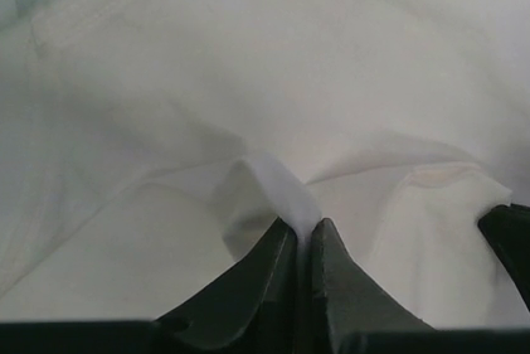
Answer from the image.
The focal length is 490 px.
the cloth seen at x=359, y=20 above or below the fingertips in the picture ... above
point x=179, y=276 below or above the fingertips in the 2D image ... below
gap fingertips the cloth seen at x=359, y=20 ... 8.3 centimetres
